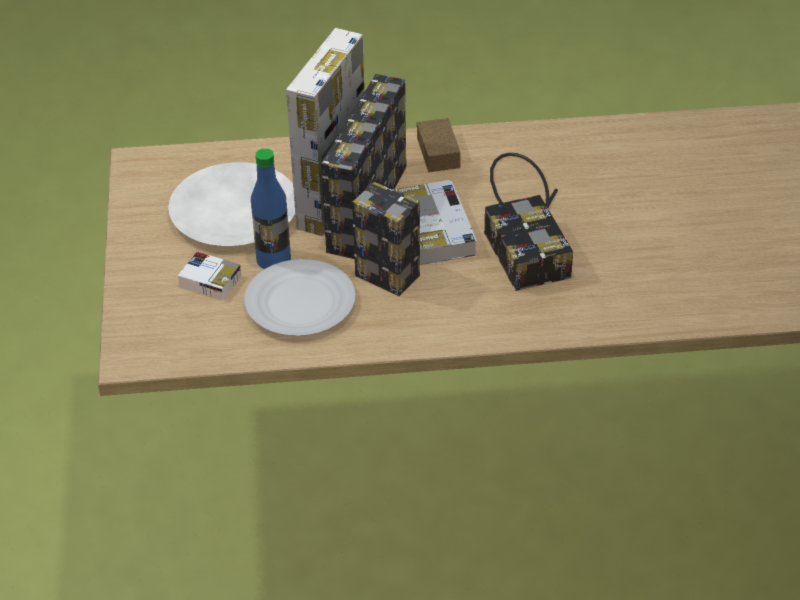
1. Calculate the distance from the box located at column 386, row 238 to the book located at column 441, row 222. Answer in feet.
0.6 feet
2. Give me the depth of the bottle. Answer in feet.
9.1 feet
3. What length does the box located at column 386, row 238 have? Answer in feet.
0.6 feet
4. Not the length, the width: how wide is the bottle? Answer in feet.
0.2 feet
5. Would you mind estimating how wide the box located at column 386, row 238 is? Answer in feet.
0.4 feet
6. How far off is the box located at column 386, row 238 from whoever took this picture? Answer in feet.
9.0 feet
